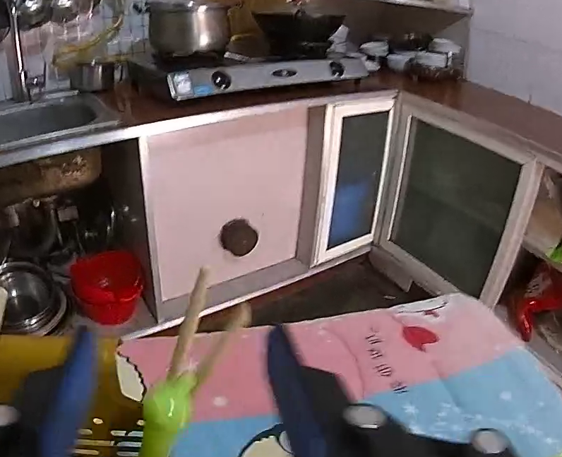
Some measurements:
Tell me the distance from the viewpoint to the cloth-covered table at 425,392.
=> 34.9 centimeters.
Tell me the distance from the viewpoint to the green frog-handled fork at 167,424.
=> 15.3 centimeters.
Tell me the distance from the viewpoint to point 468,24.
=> 163.4 centimeters.
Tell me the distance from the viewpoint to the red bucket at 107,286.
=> 120.2 centimeters.
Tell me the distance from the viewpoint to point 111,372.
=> 17.7 centimeters.
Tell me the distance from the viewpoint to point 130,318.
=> 123.8 centimeters.
